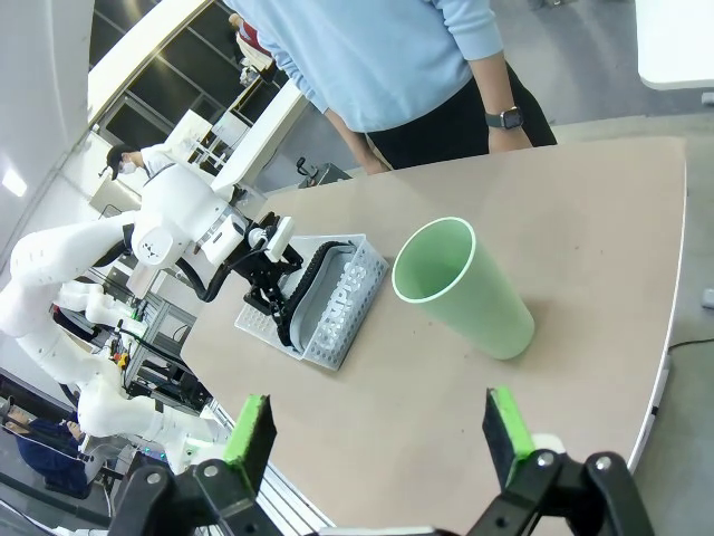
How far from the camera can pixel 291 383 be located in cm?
66.3

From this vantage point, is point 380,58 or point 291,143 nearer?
point 380,58

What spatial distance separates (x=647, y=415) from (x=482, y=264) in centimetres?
20.9

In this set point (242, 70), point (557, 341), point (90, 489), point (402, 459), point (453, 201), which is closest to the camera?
point (557, 341)

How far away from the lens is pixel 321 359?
1.866 ft

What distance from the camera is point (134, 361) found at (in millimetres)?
2067

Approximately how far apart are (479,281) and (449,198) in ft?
1.104

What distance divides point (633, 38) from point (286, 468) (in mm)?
2475

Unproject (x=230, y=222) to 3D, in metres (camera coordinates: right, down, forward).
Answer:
(-0.208, -0.085, 0.611)

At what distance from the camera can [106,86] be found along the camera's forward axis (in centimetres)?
432.6

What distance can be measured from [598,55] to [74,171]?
5.857 m

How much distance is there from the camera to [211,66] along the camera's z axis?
17.115 feet

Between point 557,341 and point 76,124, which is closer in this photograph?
point 557,341

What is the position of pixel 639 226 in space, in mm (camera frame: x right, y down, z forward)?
(302, -55, 368)

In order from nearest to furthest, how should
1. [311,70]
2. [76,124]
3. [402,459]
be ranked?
1. [402,459]
2. [311,70]
3. [76,124]

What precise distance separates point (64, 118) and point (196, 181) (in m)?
4.183

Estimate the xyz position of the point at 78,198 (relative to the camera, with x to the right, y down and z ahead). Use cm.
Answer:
(-387.7, -107.4, 451.2)

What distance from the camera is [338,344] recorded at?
0.587m

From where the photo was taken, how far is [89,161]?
4.502 metres

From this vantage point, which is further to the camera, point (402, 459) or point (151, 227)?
point (151, 227)

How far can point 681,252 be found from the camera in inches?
12.68

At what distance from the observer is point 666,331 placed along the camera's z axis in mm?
301

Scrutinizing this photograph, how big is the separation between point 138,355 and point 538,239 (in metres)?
2.283
